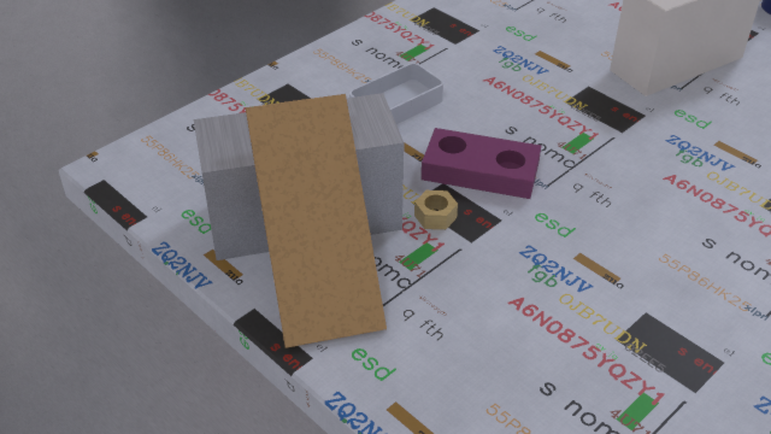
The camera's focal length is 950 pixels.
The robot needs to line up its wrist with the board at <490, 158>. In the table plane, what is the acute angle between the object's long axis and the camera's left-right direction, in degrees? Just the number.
15
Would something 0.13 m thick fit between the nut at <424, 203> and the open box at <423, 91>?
no
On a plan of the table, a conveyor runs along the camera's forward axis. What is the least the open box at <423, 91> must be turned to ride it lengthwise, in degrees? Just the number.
51
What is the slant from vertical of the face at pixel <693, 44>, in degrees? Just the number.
0
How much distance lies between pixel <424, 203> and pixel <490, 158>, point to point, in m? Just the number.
0.06
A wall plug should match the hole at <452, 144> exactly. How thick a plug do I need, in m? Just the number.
0.02
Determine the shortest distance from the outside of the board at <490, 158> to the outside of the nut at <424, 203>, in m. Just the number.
0.02
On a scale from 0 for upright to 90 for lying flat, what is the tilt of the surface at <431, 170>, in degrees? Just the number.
1
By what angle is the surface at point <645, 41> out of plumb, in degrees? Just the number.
0
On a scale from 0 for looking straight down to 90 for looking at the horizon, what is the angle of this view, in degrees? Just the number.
47
